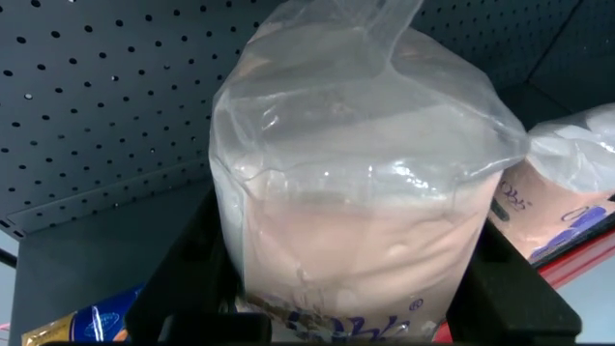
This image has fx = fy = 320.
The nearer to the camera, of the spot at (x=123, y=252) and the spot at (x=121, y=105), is the spot at (x=121, y=105).
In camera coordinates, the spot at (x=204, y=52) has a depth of 0.340 meters.
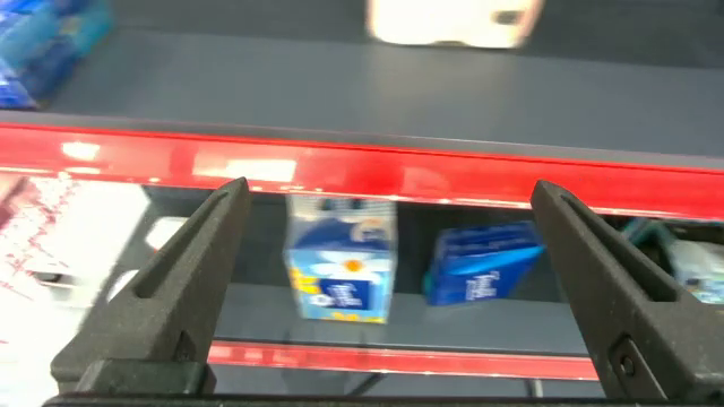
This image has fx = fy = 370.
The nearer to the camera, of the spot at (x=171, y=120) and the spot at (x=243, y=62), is the spot at (x=171, y=120).
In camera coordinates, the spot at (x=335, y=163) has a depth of 0.263 meters.
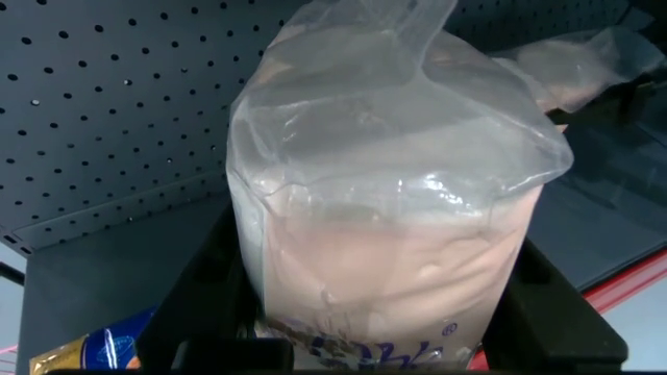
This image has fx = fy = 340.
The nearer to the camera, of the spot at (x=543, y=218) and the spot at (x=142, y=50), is the spot at (x=142, y=50).
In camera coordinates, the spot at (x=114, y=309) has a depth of 0.367 meters.
